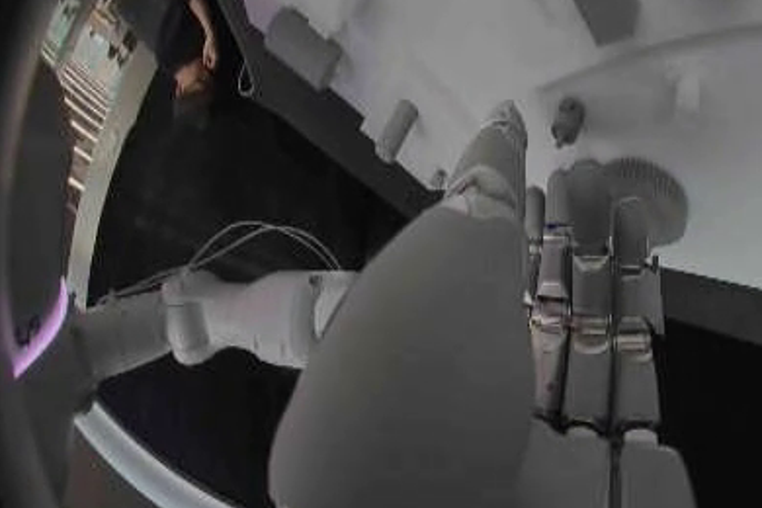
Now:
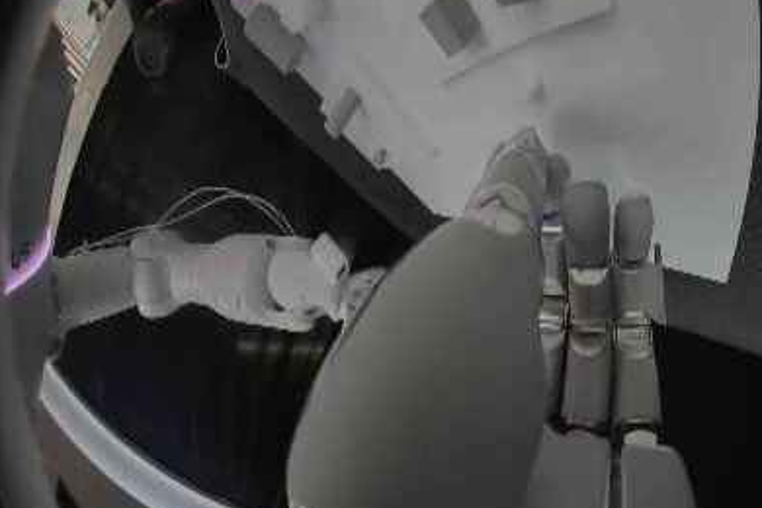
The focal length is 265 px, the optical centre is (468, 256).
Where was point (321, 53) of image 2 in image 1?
[362, 60]
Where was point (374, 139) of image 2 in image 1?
[431, 161]
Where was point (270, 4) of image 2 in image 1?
[295, 6]
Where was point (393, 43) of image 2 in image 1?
[470, 34]
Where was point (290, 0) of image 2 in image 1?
out of view
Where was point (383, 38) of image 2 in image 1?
[455, 28]
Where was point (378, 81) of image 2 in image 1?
[441, 88]
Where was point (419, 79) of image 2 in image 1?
[505, 80]
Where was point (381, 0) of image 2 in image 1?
out of view
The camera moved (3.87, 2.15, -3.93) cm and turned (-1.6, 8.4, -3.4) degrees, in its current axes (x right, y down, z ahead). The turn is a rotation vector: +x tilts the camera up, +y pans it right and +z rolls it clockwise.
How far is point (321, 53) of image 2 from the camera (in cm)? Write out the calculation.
Match in image 1: (362, 60)
Lens distortion: too large to triangulate
Estimated depth ≈ 20.2 cm
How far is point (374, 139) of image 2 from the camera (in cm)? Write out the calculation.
Match in image 1: (431, 161)
Lens distortion: too large to triangulate
Estimated depth ≈ 27.2 cm
